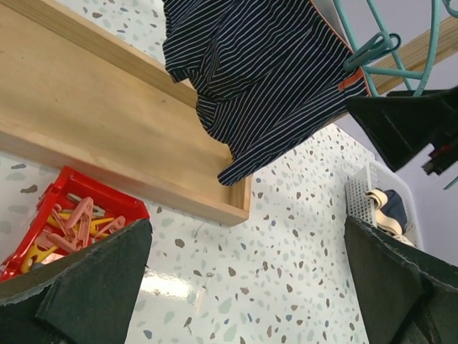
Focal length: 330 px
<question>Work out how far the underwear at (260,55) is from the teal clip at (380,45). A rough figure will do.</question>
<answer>My estimate is 5 inches.</answer>
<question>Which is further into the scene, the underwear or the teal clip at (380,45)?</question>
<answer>The underwear lies farther out.</answer>
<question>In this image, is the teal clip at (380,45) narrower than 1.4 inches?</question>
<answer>yes</answer>
